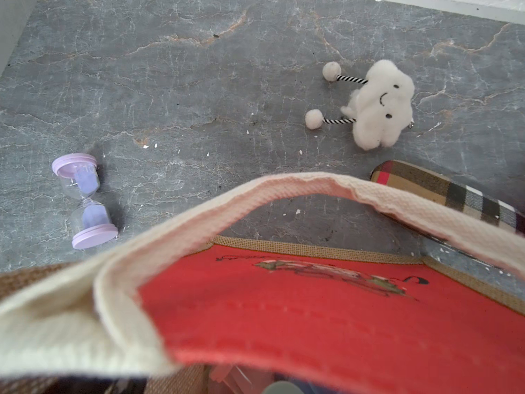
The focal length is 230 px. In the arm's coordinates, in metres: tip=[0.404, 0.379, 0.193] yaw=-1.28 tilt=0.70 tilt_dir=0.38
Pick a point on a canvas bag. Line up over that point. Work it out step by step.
Canvas bag: pixel (107, 345)
Going straight down, the gripper lands at: (285, 271)
Error right in the image ≈ -0.036 m
Error up in the image ≈ 0.006 m, ignoring height (the point only appears below the landing spot because of the viewpoint)
Image right, in the arm's axes = (cos(yaw), sin(yaw)) = (cos(-1.28), sin(-1.28)) = (0.287, -0.958)
Image up, in the arm's axes = (-sin(yaw), cos(yaw)) = (0.958, 0.287)
Move = error right × image right + error up × image up = -0.036 × (0.287, -0.958) + 0.006 × (0.958, 0.287) = (-0.005, 0.036) m
Goal = tip + move = (0.404, 0.379) + (-0.005, 0.036) = (0.399, 0.415) m
Length of the move = √((-0.005)² + 0.036²) = 0.036 m
Lined up to begin with (within 0.02 m)? 0.036 ≥ 0.02, so no
